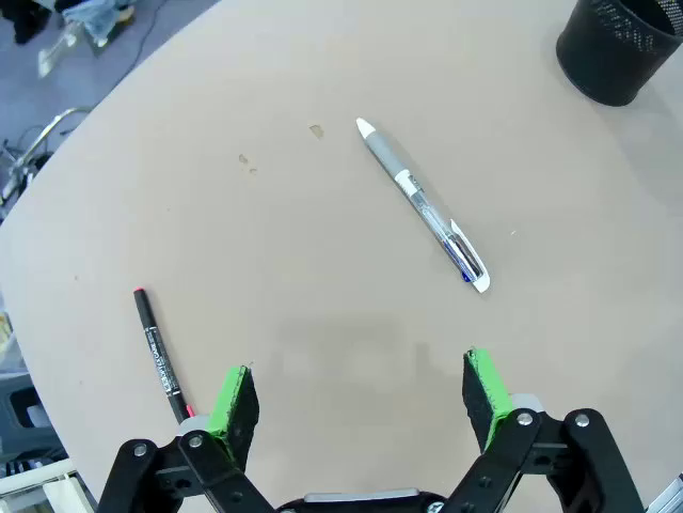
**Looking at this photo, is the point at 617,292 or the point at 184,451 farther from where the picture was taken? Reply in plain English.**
Of the point at 617,292 and the point at 184,451, the more remote from the camera is the point at 617,292.

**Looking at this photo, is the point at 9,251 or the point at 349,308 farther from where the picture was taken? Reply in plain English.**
Of the point at 9,251 and the point at 349,308, the more remote from the camera is the point at 9,251.

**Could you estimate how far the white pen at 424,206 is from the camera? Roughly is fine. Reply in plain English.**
From the viewpoint of this photo, the white pen at 424,206 is 0.24 m away.

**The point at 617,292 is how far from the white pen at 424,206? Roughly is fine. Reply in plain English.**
Taking depth into account, the white pen at 424,206 and the point at 617,292 are 0.15 m apart.

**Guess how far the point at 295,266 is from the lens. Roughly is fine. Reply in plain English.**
In camera coordinates, the point at 295,266 has a depth of 0.26 m.

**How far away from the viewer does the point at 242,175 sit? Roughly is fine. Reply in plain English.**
The range from the camera to the point at 242,175 is 0.27 m.

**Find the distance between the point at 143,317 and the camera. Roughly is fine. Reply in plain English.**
The z-distance from the camera to the point at 143,317 is 0.27 m.

